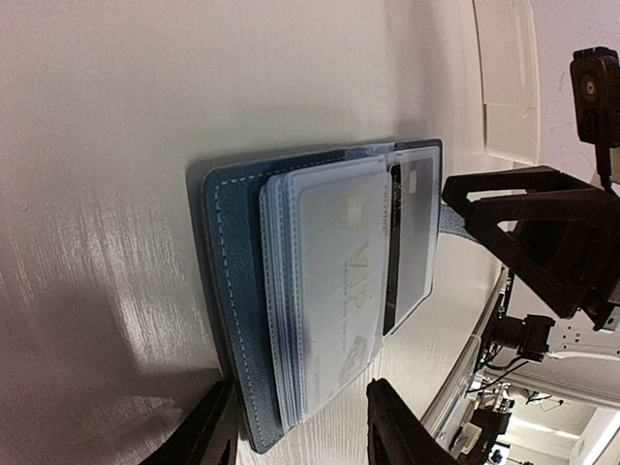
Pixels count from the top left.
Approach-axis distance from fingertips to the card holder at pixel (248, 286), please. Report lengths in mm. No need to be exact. 10 millimeters
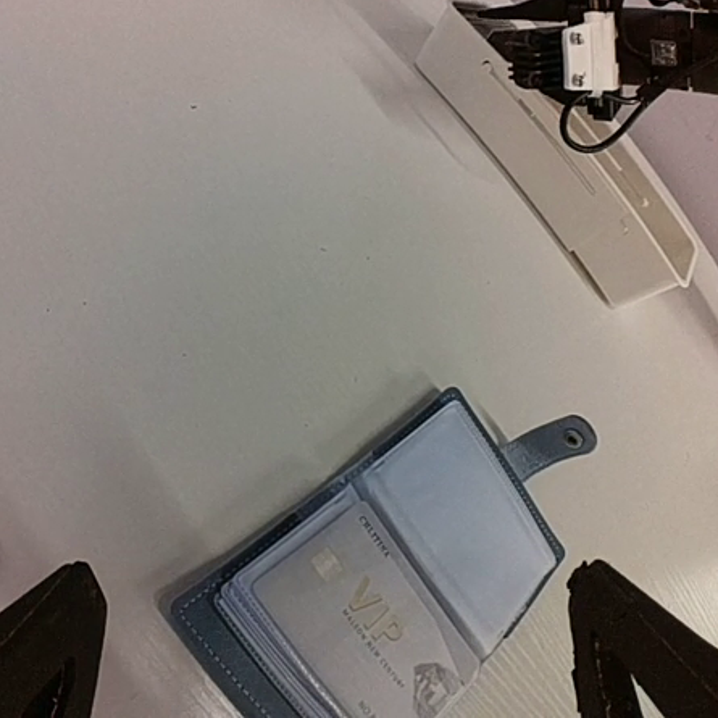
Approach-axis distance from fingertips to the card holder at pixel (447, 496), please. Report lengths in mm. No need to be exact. 105 millimeters
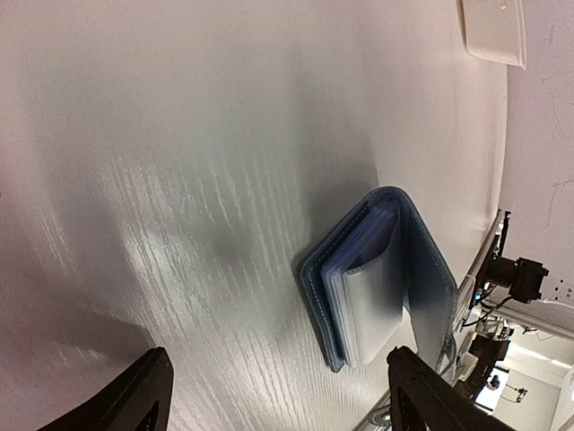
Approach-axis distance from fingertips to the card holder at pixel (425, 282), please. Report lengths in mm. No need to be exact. 50 millimeters
